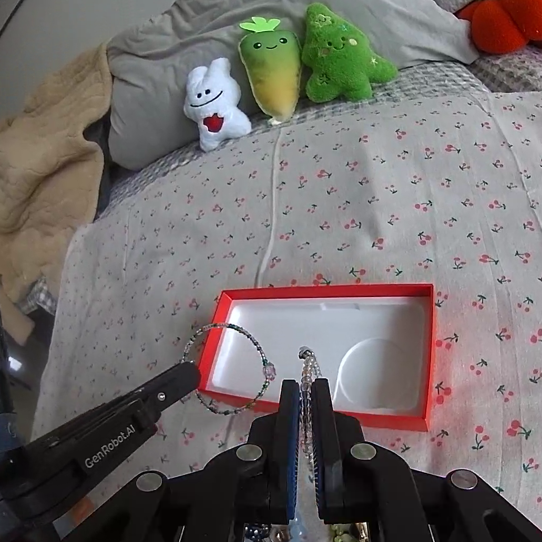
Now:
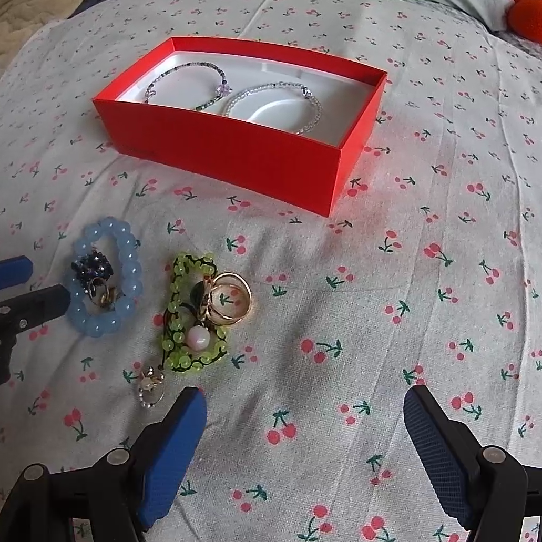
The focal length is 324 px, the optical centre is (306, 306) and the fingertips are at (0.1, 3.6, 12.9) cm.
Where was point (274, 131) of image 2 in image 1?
[370, 416]
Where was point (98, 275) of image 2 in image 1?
[267, 525]
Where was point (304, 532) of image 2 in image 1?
out of view
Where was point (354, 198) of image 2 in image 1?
[443, 406]
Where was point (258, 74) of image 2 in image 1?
[322, 313]
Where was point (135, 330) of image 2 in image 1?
out of view
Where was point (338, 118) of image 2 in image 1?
[410, 351]
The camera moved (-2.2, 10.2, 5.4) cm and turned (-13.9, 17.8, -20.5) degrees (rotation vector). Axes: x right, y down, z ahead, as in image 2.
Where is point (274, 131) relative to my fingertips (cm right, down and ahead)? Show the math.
In image 1: (370, 416)
Lens distortion: too large to triangulate
Depth by eye ≈ 13.6 cm
Right of the camera ≈ -1.5 cm
Down from the camera ≈ -8.2 cm
Offset = (right, down, depth) - fingertips = (-1.5, -8.2, 13.6) - (0.1, 3.6, 12.9) = (-1.6, -11.8, 0.7) cm
Would closing now pinch that exact spot? no
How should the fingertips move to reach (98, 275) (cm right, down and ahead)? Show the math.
In image 1: (267, 525)
Lens distortion: too large to triangulate
Depth by eye ≈ 15.8 cm
Right of the camera ≈ -11.9 cm
Down from the camera ≈ -1.8 cm
Offset = (right, down, depth) - fingertips = (-11.9, -1.8, 15.8) - (0.1, 3.6, 12.9) = (-12.0, -5.4, 2.9) cm
Would closing now pinch that exact spot? no
